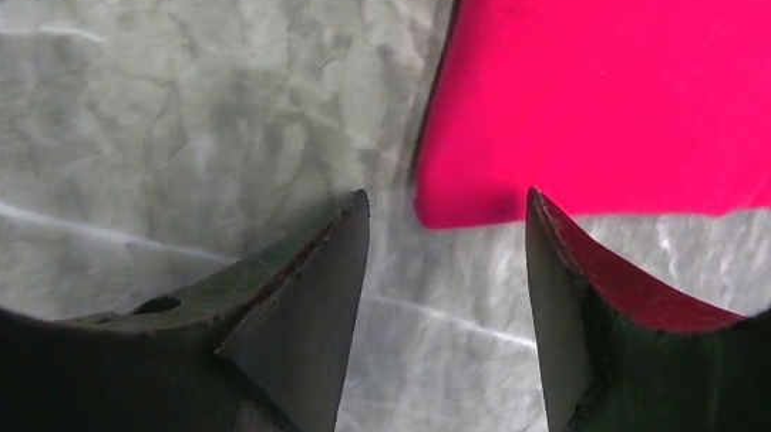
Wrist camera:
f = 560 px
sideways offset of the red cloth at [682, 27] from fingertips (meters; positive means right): +0.077
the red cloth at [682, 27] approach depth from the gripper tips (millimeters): 64
